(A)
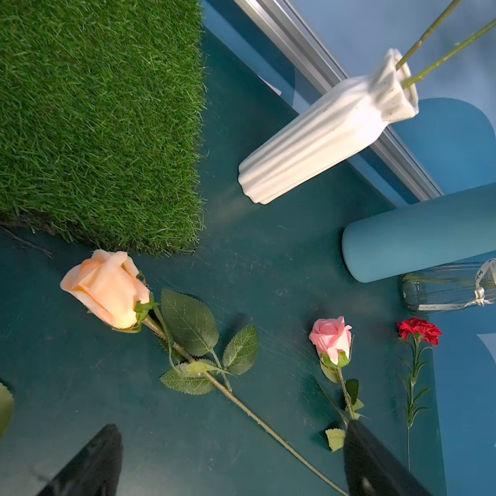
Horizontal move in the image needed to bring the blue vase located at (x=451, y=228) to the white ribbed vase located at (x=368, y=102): left.
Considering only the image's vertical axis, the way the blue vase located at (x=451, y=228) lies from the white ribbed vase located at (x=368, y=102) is down.
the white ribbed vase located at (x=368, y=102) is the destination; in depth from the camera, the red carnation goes closer
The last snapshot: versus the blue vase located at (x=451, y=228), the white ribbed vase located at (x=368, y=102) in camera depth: closer
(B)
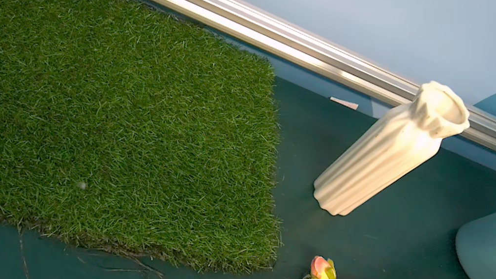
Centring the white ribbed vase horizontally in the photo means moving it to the left.
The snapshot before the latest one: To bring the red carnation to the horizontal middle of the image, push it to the left.
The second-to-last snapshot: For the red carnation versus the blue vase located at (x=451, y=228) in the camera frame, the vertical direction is down.
